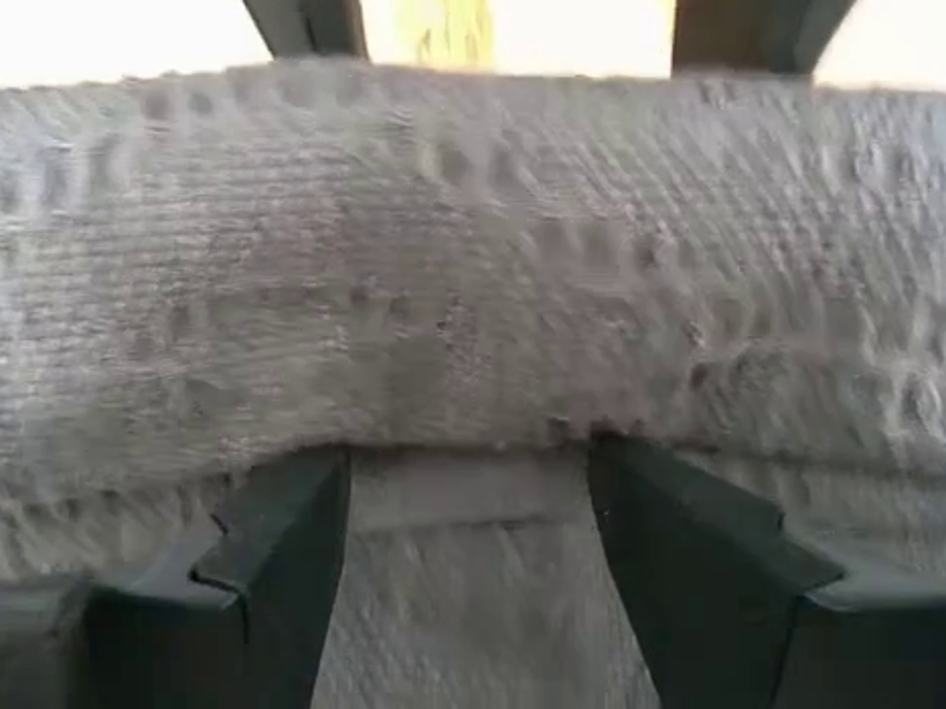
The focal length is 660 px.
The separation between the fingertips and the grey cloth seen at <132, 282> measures 6.1 centimeters.
